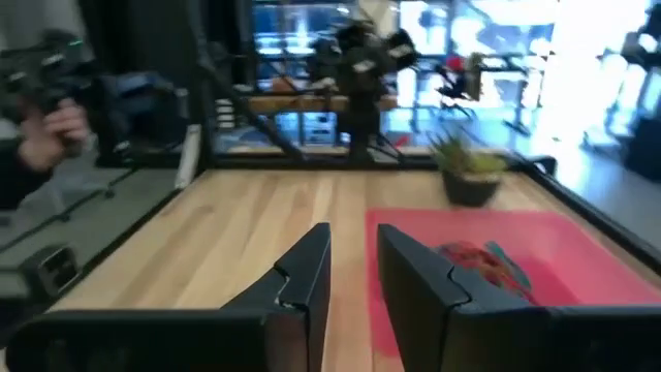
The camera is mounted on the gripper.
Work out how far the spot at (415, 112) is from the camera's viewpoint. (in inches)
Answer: 171.4 in.
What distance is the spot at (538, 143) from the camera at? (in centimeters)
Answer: Looks like 352.3 cm.
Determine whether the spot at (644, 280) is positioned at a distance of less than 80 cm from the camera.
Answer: Yes
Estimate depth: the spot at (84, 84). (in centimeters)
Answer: Depth: 67.6 cm.
